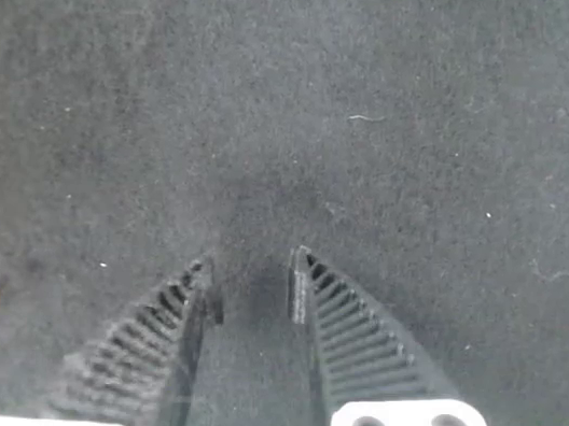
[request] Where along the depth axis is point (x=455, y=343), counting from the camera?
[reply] Approximately 14.6 cm.
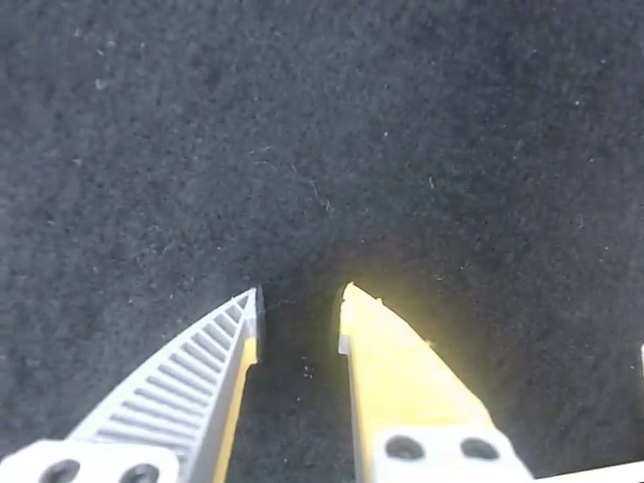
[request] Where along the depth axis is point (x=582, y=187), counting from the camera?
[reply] Approximately 11.8 cm.
